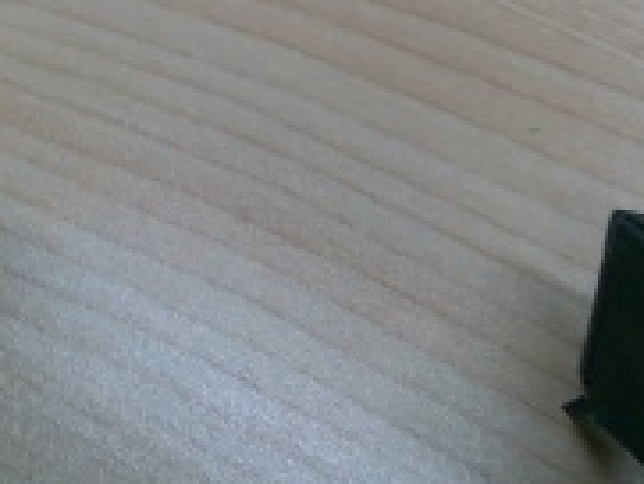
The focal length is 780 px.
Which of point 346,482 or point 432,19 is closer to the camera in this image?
point 346,482

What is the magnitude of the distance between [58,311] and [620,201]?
81 millimetres

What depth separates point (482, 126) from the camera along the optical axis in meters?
0.122

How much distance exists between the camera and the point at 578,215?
0.388 feet

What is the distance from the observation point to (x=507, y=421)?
4.11 inches

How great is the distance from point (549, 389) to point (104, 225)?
6.3 centimetres

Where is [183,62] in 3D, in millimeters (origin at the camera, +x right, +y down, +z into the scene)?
(-22, -28, 118)

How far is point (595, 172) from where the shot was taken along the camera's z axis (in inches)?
4.80

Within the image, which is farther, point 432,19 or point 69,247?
point 432,19

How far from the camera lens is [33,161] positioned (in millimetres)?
108

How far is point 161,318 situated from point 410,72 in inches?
2.18

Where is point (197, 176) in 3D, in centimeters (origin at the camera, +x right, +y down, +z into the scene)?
(-1.8, -1.0, 11.1)

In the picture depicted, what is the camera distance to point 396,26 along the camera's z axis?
0.128 metres

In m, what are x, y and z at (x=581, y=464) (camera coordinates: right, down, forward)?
(0.031, 0.027, 0.104)

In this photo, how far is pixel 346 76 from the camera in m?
0.122

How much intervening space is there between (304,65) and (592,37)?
0.047 meters

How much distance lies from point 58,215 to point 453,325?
0.056m

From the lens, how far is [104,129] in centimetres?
11.2

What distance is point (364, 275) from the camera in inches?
4.30

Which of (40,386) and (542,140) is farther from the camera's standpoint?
(542,140)
